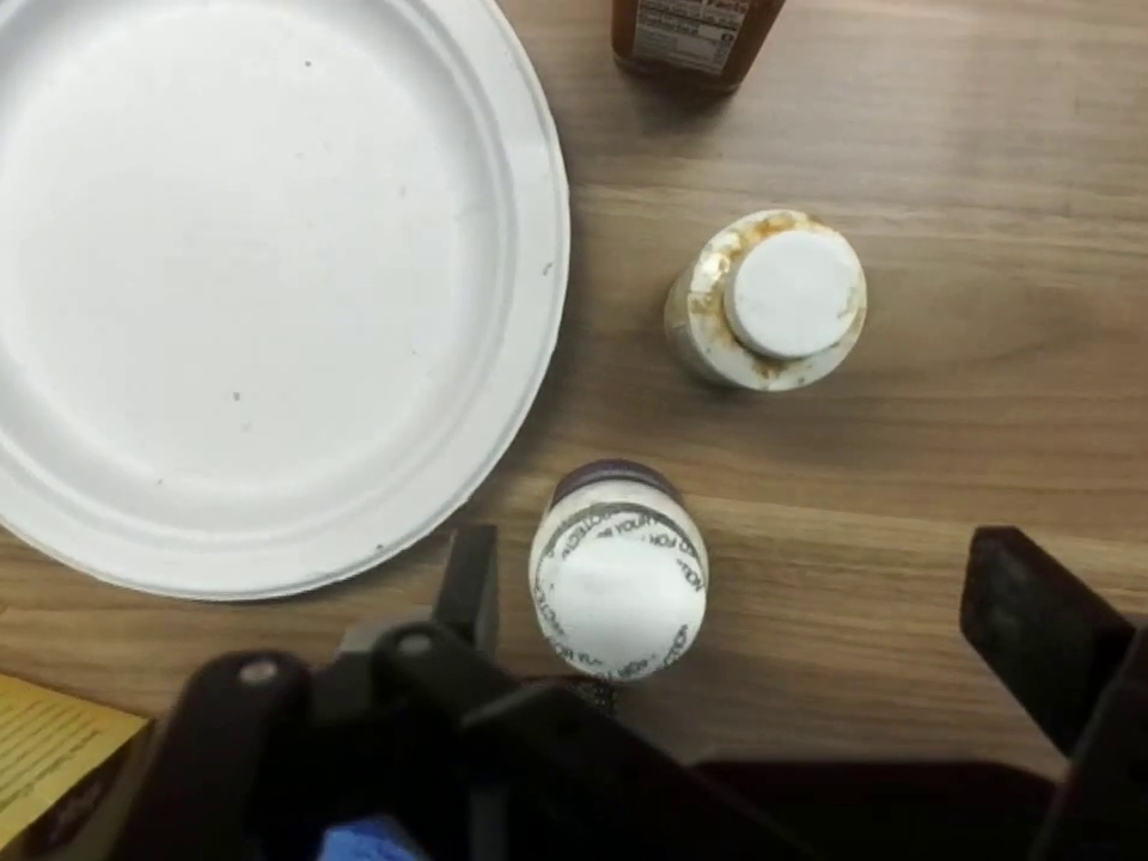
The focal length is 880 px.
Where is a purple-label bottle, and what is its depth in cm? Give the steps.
Location: (620, 587)
Edges: (527, 571), (708, 571)
Size in the image = 708 - 527 = 181 px
Real size ≈ 4.1 cm
Distance from the camera = focal length * real size / size in the image = 880 * 4.1 / 181 = 19.9 cm
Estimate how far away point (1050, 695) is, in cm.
13.2
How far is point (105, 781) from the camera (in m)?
0.268
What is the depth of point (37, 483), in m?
0.270
